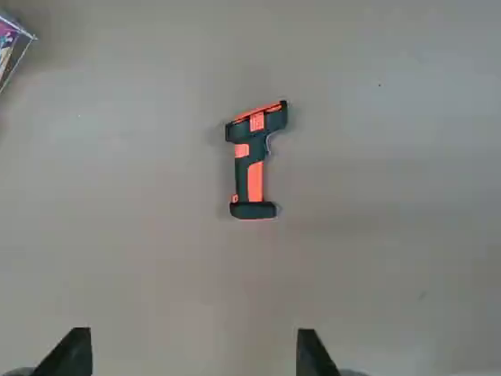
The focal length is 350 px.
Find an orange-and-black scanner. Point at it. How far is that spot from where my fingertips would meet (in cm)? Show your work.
Where the fingertips would meet: pixel (196, 334), depth ≈ 15.6 cm
Orange-and-black scanner: pixel (250, 129), depth ≈ 54.7 cm
Ahead = object depth - fingertip depth = 54.7 - 15.6 = 39.1 cm
Right of the fingertips ≈ 6.4 cm
Down from the fingertips ≈ -19.3 cm
Distance = sqrt(ahead^2 + right^2 + down^2) = sqrt(39.1^2 + 6.4^2 + (-19.3)^2) = 44.1 cm
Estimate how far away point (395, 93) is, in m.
0.572
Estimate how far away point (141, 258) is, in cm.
64.9
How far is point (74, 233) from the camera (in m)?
0.642
